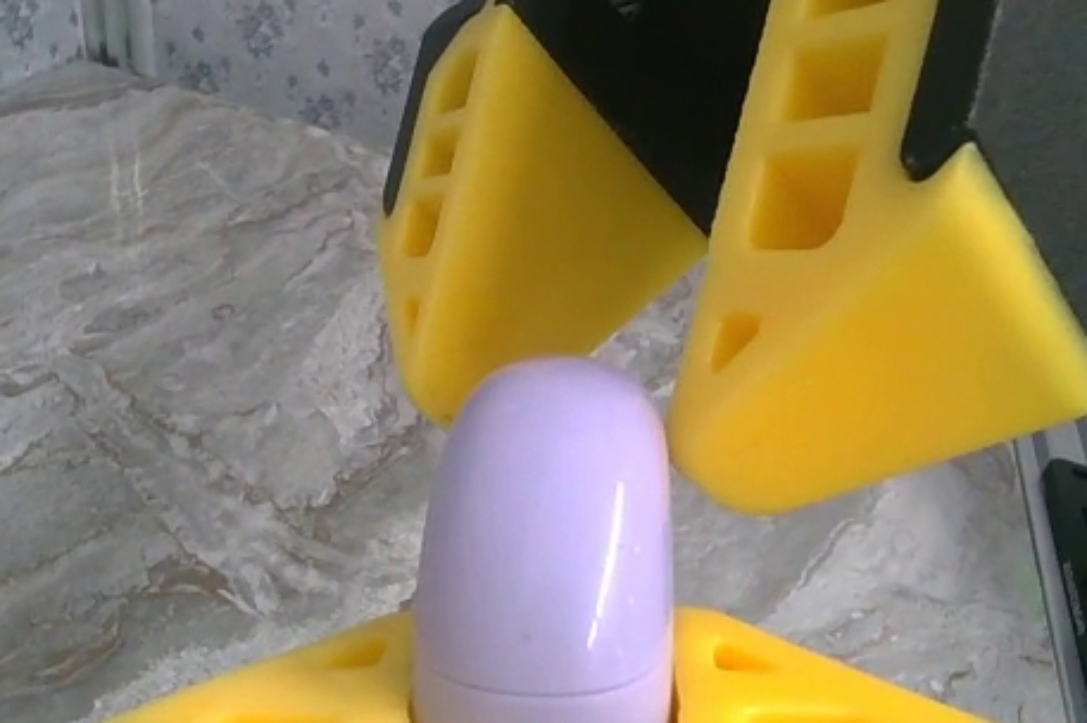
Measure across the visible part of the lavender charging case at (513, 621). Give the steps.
True span ≈ 1.9 cm
Edges: (415, 621), (671, 621)
Span in the image = 671 − 415 = 256 px
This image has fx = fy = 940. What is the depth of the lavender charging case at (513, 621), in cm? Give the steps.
Distance from the camera = focal length × true span / span in the image = 940 × 1.9 / 256 = 7.0 cm
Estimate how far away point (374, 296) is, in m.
0.54
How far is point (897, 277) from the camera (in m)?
0.08
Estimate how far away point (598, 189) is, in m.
0.15
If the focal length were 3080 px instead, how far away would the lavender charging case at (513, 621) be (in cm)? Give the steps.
Distance from the camera = focal length × true span / span in the image = 3080 × 1.9 / 256 = 22.9 cm
